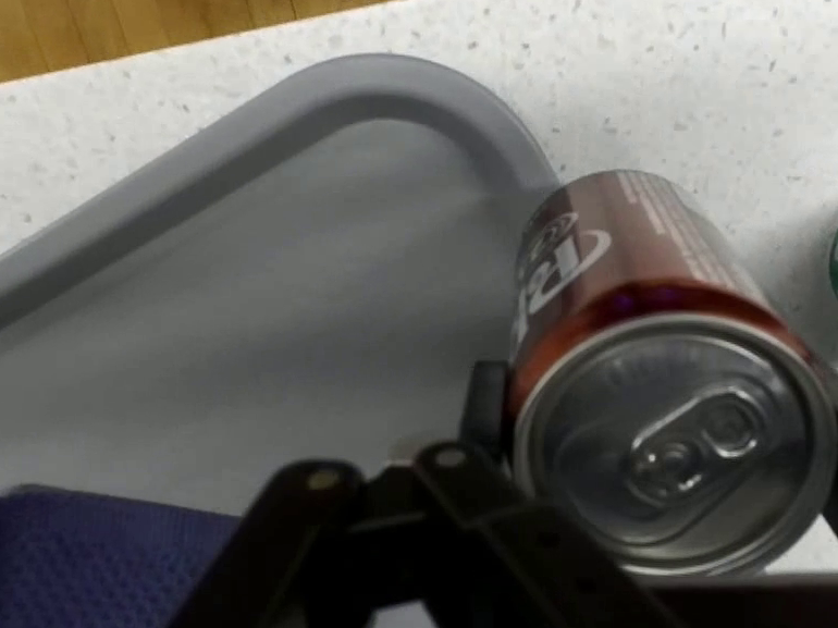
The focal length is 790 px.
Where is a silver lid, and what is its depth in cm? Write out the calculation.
Position in the image: (678, 420)
Edges: (571, 351), (803, 532)
Size in the image = √((803 − 571)² + (532 − 351)²) = 294 px
Real size ≈ 5.4 cm
Depth = focal length × real size / size in the image = 790 × 5.4 / 294 = 14.5 cm
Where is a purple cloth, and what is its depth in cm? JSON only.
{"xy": [10, 627], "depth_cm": 28.3}
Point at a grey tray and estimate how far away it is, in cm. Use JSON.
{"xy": [237, 325], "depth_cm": 28.1}
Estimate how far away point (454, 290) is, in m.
0.276
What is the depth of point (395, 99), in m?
0.242
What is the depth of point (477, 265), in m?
0.272
